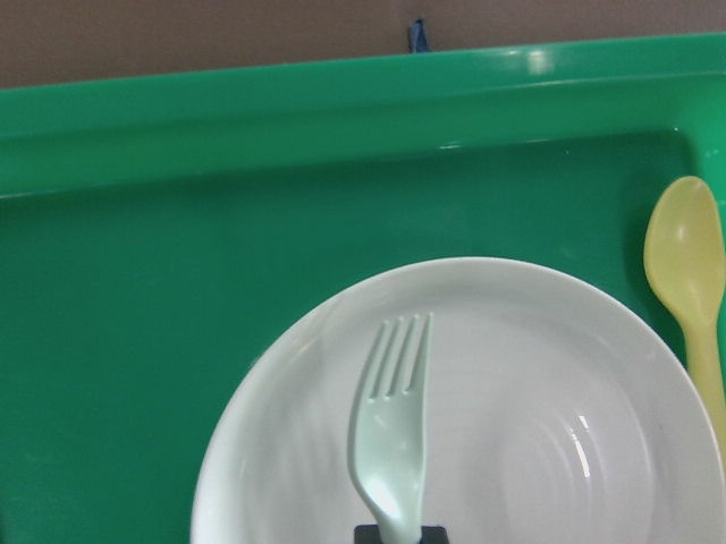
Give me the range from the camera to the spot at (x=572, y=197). 19.5 cm.
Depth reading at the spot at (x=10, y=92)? 14.2 cm.
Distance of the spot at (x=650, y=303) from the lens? 19.9 cm.
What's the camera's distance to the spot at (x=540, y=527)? 18.5 cm.
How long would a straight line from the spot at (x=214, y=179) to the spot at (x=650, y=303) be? 16.7 cm.
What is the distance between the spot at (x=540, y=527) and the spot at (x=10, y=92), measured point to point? 21.4 cm.
